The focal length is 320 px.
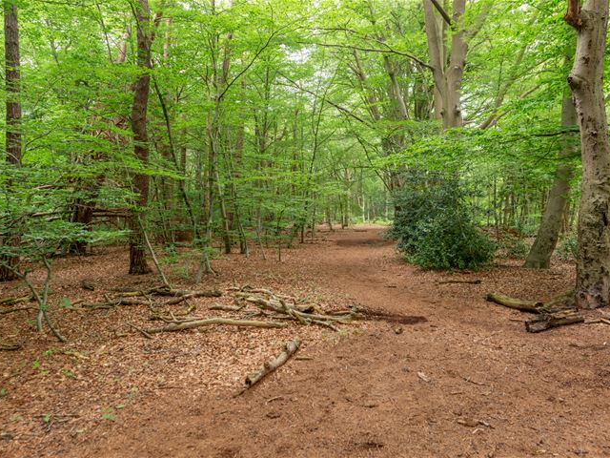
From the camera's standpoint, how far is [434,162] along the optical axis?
7.05 meters

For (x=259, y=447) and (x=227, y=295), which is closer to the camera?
(x=259, y=447)

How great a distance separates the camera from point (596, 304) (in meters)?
4.75

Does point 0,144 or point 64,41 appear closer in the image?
point 0,144

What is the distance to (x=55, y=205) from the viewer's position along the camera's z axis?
4518 mm

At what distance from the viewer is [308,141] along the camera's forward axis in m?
18.7

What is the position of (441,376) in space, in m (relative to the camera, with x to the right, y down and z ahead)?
(1.48, 1.59, 3.41)

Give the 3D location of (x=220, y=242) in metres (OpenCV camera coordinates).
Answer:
(-3.58, 0.59, 13.80)

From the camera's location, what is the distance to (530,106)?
5.41 meters

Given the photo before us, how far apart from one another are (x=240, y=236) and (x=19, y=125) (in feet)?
19.0

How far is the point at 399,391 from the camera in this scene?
3164 mm

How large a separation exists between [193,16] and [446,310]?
728 cm

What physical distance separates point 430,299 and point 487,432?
14.5ft

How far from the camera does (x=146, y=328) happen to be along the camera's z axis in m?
4.84

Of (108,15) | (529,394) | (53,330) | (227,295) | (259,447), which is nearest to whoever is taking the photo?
(259,447)

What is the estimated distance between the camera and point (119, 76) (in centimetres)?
647

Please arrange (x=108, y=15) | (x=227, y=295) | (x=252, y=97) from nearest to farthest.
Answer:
(x=227, y=295) < (x=108, y=15) < (x=252, y=97)

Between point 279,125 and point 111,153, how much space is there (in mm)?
15028

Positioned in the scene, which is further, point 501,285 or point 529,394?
point 501,285

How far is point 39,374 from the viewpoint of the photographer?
3653mm

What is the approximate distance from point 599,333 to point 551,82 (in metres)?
4.63

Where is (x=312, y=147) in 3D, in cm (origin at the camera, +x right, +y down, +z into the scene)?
(44, -480, 1889)

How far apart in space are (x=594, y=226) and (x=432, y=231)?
180 inches
